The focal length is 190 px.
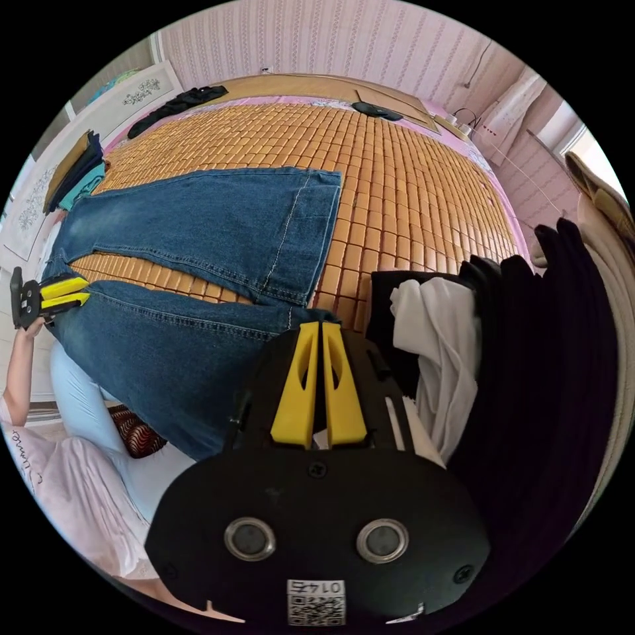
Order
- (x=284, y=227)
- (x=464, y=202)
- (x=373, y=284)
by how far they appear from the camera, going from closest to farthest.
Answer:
(x=373, y=284) < (x=284, y=227) < (x=464, y=202)

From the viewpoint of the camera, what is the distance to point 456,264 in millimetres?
265

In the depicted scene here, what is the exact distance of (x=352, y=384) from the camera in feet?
0.251

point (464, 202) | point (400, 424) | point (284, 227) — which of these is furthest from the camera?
point (464, 202)

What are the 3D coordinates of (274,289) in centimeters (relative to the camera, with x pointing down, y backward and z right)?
(-4.3, -21.9, -5.5)

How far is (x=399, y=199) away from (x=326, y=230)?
0.175 metres

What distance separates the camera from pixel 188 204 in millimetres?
240

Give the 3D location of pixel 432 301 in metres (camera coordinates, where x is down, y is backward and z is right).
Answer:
(-0.016, -0.113, 0.077)

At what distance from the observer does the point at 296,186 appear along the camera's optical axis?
0.256 metres

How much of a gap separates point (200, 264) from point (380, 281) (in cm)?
23.6

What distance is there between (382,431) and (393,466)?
0.015m

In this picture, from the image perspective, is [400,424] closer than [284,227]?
Yes

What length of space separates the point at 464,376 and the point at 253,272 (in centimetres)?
23.8

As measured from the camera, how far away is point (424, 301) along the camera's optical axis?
0.374 ft

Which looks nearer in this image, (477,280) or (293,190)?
(477,280)

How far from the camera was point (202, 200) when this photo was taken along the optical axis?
0.243 metres

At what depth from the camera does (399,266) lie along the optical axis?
0.818ft

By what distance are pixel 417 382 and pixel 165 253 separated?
0.365 meters

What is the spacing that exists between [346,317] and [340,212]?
0.562 ft

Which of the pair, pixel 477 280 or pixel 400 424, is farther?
pixel 477 280

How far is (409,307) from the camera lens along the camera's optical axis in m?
0.119

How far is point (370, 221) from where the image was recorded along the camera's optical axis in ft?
0.860

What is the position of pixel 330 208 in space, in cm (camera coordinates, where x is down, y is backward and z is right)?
(-17.1, -24.2, 1.5)
